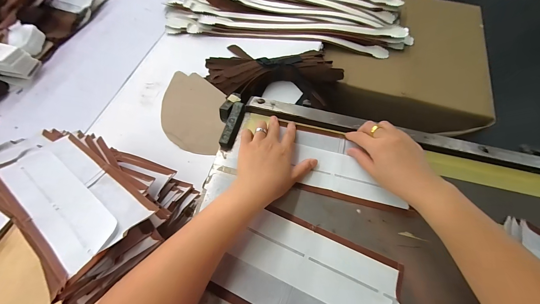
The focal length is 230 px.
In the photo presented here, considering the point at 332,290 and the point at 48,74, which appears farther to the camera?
the point at 48,74

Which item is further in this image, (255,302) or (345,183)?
(345,183)

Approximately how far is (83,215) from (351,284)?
1.101 feet

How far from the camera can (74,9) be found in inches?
26.61

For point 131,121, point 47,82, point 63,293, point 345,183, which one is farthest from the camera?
point 47,82

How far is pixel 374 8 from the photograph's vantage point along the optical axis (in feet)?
2.266

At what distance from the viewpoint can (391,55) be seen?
0.655 metres

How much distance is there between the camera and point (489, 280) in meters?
0.230

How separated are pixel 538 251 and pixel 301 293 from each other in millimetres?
303

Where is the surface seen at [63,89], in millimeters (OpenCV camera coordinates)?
(-513, -154, 576)

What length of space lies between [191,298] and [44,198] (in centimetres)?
23.2

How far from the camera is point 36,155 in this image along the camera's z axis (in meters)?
0.341

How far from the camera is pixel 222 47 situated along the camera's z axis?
64.1 centimetres

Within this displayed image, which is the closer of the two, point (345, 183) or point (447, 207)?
point (447, 207)

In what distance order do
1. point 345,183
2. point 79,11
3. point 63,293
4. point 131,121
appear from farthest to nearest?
point 79,11 > point 131,121 > point 345,183 > point 63,293

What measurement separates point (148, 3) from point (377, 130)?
0.819 metres

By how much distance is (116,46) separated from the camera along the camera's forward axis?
64.6 cm

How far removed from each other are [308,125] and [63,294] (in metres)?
0.369

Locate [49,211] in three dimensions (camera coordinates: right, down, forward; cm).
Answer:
(-27.2, 7.3, 28.6)

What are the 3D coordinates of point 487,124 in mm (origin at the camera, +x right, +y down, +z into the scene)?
(544, -69, 579)

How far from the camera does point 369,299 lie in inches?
10.81

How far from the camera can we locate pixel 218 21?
2.194 feet

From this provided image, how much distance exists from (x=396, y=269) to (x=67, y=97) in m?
0.760
